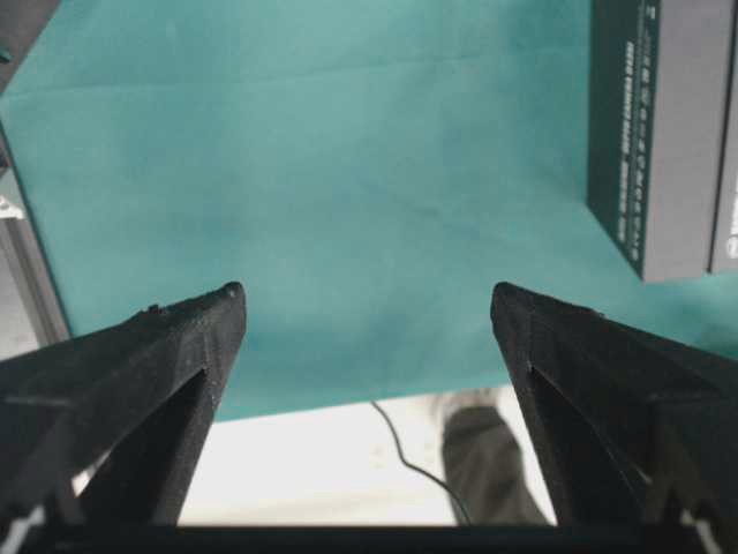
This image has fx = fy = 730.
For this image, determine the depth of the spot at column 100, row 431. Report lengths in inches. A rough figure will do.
4in

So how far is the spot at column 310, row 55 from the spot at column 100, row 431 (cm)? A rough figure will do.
31cm

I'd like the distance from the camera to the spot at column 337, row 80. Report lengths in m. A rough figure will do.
0.38m

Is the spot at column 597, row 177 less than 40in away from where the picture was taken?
yes

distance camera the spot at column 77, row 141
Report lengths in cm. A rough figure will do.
39cm

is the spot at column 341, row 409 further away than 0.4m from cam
yes

